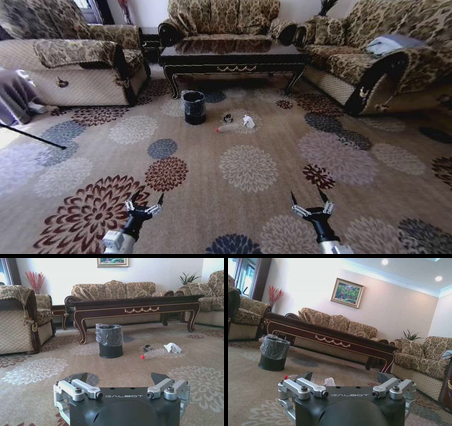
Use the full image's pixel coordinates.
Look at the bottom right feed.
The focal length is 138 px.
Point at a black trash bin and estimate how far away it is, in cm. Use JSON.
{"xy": [273, 353], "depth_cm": 114.6}
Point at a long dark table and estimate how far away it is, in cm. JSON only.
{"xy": [333, 333], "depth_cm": 170.2}
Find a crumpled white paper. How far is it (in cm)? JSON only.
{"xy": [330, 382], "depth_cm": 113.8}
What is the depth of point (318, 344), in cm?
275.2
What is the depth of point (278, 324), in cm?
167.2
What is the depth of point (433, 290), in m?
3.86
